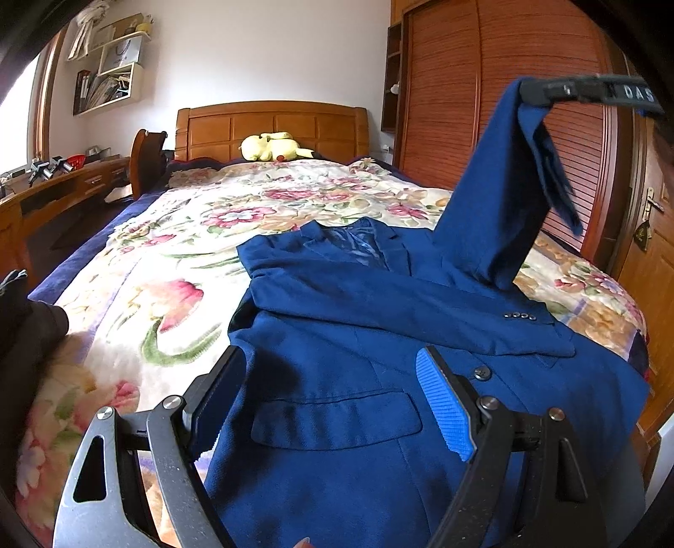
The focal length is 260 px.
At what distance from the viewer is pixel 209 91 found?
123.2 cm

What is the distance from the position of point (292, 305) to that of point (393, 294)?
139 mm

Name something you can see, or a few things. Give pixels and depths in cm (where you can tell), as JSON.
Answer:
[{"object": "wooden wardrobe", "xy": [484, 84]}, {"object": "yellow plush toy", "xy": [270, 146], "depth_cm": 134.9}, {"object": "floral bedspread", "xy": [176, 269], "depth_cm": 37.8}, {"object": "large blue suit jacket", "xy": [357, 345], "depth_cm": 24.2}]

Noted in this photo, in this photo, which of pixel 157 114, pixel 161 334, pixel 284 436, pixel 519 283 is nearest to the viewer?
pixel 284 436

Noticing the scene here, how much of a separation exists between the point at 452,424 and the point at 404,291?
283 mm

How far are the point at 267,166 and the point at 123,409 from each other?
1373 millimetres

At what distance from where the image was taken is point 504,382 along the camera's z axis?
0.195 metres

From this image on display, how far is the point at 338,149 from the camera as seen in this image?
1.598 m

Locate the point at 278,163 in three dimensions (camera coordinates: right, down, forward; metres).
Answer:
(-0.290, -0.677, 1.326)

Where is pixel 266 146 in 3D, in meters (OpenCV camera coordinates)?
(-0.373, -0.806, 1.344)

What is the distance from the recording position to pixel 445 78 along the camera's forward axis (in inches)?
36.32

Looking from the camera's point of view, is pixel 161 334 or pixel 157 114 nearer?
pixel 161 334

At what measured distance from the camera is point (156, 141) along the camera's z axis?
3.013 ft

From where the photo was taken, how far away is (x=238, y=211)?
67.0 centimetres

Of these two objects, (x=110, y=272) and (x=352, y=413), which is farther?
(x=110, y=272)

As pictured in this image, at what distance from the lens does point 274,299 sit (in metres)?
0.279

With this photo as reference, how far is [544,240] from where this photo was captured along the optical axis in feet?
1.825

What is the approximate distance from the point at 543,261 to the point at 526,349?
0.410 metres
